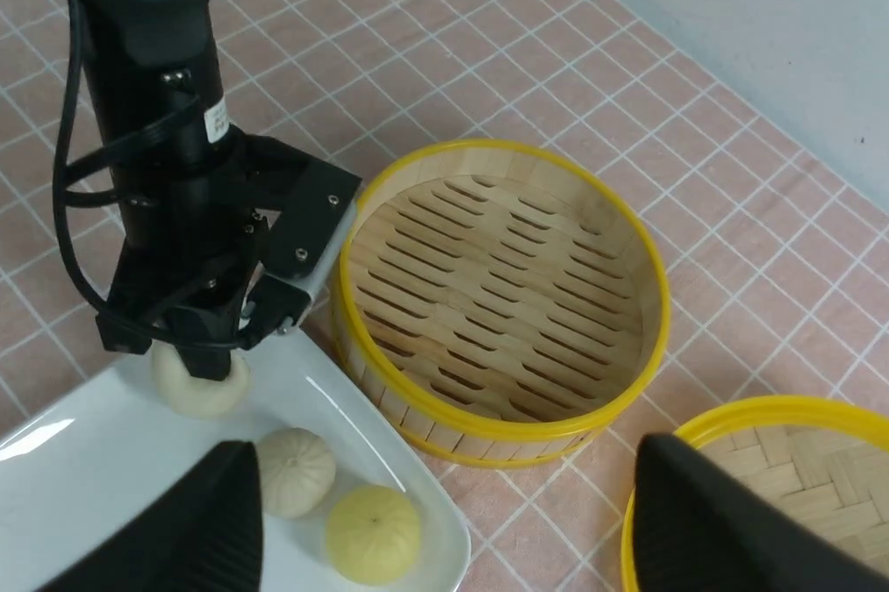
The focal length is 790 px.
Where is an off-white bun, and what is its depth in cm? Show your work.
Location: (198, 397)
Edge pixels: (154, 377), (247, 388)
Size in the image = √((247 - 154)² + (388 - 377)²) = 94 px
Actual size ≈ 5.7 cm
Depth = focal length × actual size / size in the image = 790 × 5.7 / 94 = 47.9 cm
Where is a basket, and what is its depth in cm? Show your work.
Location: (503, 290)
Edge pixels: (380, 176), (609, 421)
Size in the image = √((609 - 380)² + (421 - 176)²) = 335 px
Actual size ≈ 22.5 cm
Depth = focal length × actual size / size in the image = 790 × 22.5 / 335 = 53.1 cm
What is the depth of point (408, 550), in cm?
45.7
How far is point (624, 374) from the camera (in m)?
0.54
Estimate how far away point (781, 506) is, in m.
0.52
